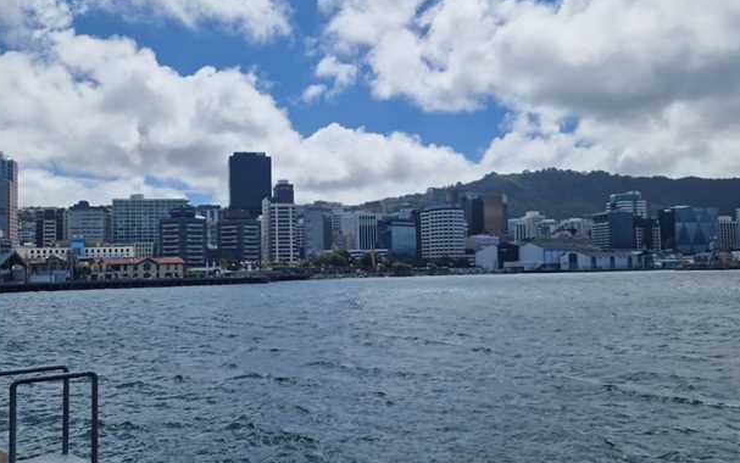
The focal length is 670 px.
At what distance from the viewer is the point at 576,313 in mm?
60797

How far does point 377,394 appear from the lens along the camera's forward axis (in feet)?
74.5

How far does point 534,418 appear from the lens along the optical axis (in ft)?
62.0

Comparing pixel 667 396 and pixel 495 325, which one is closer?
pixel 667 396

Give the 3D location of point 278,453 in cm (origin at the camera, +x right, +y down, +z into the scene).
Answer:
(-215, 520, 1546)

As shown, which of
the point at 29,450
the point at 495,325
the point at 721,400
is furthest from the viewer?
the point at 495,325

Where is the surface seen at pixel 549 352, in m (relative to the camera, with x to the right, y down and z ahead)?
(8.83, 6.02, 33.39)

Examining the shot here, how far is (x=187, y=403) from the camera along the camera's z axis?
21.3 meters

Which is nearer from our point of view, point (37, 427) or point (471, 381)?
point (37, 427)

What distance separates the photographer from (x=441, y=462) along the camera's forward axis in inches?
575

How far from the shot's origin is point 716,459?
15.0m

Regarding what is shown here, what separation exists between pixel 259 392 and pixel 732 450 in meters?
14.3

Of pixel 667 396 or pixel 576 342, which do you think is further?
pixel 576 342

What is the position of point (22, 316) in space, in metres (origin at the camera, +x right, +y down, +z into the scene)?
(-39.69, 9.72, 74.18)

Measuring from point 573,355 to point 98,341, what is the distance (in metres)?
29.8

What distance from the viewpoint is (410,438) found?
16732mm

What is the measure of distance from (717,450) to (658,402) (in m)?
5.50

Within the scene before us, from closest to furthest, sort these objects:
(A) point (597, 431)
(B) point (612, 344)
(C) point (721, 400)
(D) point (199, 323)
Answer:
(A) point (597, 431) → (C) point (721, 400) → (B) point (612, 344) → (D) point (199, 323)

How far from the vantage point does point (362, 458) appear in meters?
15.0

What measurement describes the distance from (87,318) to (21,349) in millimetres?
30211

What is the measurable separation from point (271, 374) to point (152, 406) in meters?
7.21

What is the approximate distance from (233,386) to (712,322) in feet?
129

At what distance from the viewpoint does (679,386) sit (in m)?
24.0
